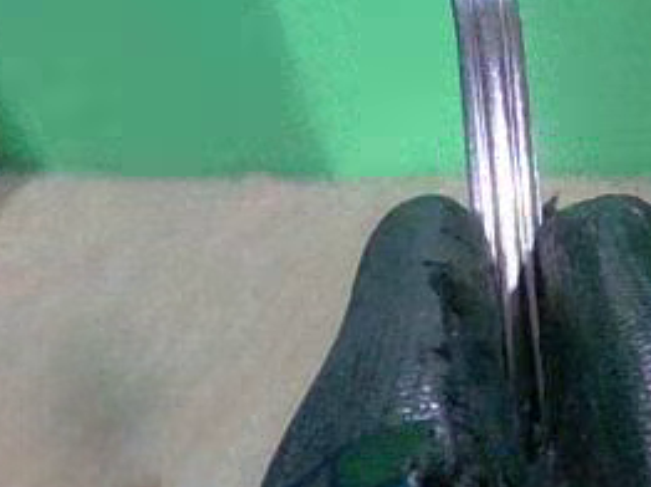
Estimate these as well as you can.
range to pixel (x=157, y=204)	45 centimetres
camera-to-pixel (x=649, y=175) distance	34 centimetres
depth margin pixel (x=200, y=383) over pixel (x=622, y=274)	27 centimetres
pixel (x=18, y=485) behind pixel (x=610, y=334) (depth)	27 centimetres
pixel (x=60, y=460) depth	34 centimetres
